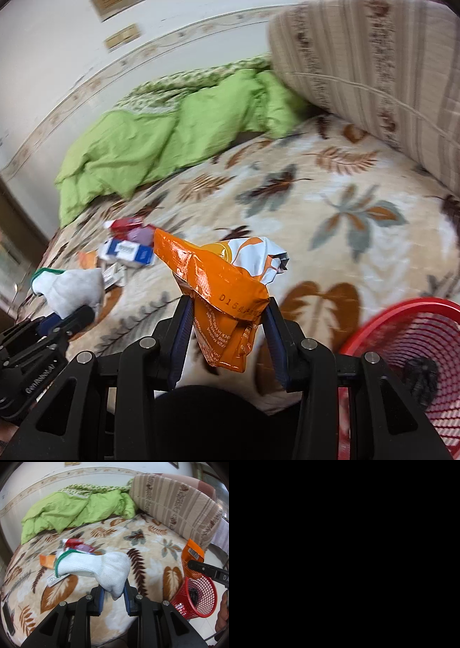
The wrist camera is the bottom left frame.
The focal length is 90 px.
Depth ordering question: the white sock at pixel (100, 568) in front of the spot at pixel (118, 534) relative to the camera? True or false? true
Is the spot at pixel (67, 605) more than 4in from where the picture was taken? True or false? false
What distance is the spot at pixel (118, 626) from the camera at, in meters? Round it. 0.17
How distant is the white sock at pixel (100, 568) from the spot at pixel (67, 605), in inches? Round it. 2
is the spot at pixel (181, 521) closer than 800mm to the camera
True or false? true
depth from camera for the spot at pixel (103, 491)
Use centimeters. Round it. 67
